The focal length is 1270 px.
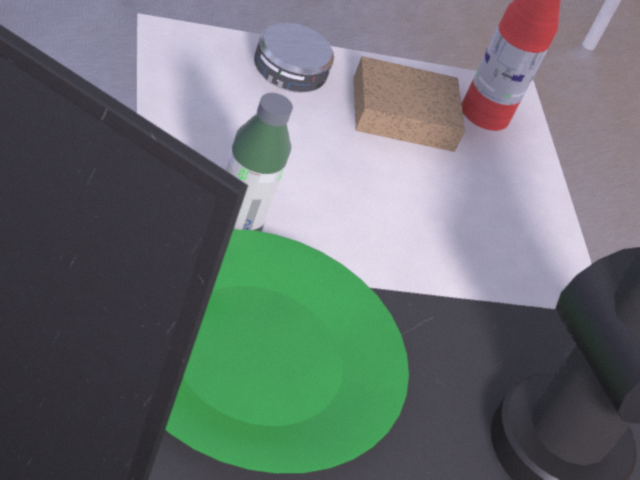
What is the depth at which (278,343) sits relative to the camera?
3.730ft

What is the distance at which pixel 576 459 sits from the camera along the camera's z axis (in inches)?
43.10

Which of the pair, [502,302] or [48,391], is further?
[502,302]

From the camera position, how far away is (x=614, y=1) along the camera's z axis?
2.665 meters

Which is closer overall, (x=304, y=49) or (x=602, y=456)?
(x=602, y=456)

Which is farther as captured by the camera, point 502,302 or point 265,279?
point 502,302

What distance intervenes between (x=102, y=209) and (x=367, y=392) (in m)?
0.569

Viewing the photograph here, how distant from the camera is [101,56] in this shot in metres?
2.285

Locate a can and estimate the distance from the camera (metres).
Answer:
(293,57), 1.376 metres

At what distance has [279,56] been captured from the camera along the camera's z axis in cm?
137.0

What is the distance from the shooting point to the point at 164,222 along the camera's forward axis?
1.869 ft

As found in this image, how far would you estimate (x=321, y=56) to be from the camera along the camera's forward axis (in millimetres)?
1391

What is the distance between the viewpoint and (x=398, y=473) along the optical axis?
1083 millimetres

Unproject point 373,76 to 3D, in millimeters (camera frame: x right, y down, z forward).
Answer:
(59, -180, 1397)

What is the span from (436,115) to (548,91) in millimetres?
1281

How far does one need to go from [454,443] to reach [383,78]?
17.92 inches

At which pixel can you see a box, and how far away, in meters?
(408, 104), 1.381 meters

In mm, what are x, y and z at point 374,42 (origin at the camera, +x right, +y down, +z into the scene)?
(109, -396, 2550)

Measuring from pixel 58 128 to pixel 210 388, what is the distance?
540 millimetres
